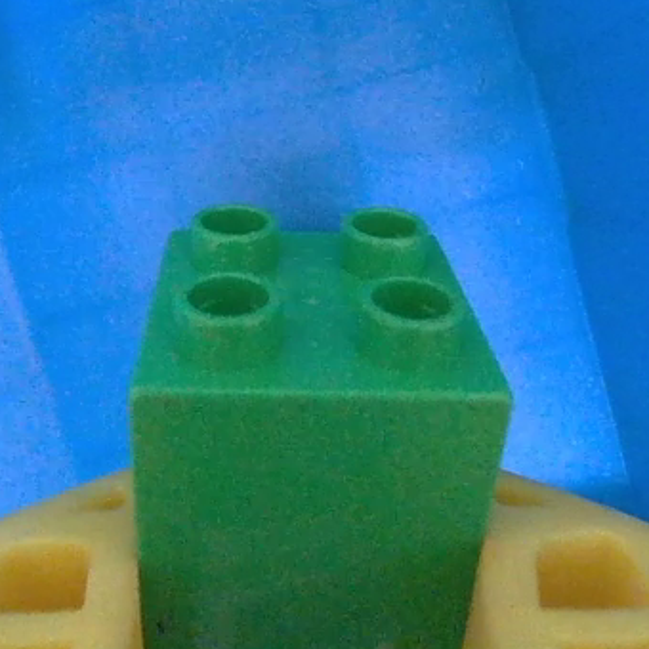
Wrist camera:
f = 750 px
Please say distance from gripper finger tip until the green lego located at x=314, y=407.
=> 37 mm
